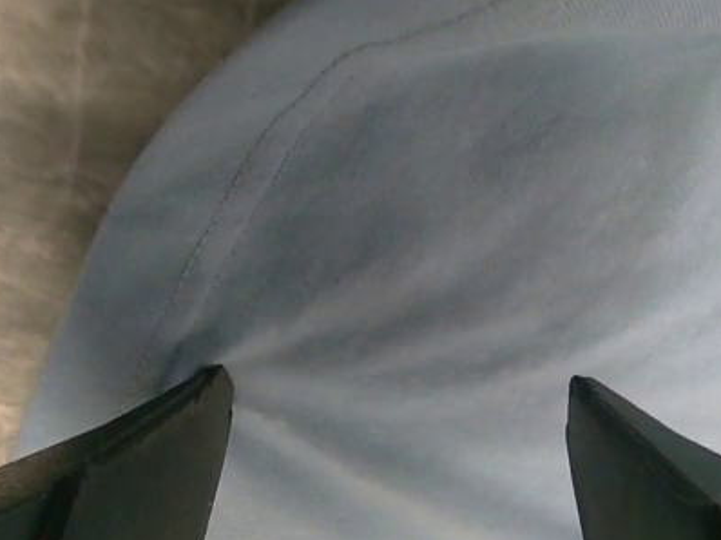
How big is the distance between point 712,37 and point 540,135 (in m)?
0.037

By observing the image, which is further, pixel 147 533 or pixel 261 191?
pixel 261 191

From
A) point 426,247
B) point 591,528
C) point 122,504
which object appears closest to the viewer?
point 122,504

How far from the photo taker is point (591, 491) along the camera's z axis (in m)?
0.124

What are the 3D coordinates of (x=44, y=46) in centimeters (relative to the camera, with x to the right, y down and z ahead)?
(-4.7, -3.3, 11.1)

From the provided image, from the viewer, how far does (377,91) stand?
12.8 cm

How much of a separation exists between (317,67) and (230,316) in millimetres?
52

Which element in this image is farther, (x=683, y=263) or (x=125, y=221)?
(x=683, y=263)

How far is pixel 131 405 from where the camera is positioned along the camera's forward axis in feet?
0.499

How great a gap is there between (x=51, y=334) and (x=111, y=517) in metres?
0.053

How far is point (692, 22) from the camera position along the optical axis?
5.09 inches

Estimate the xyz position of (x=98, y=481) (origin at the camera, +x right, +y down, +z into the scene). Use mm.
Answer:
(-34, 28, 95)

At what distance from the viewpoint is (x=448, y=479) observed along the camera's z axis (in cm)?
19.1

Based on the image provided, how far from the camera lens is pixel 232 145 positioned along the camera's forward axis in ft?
0.415

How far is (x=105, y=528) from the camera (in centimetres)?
9.7

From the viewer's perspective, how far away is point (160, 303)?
5.54 inches

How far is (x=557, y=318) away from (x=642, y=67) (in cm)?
5.9

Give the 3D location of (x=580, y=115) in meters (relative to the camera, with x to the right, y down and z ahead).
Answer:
(0.044, -0.031, 0.138)

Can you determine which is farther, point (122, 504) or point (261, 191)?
point (261, 191)

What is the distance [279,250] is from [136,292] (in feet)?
0.092

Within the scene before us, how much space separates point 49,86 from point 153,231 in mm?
30

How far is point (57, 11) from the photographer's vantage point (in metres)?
0.109

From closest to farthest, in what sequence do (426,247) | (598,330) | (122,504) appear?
(122,504) < (426,247) < (598,330)
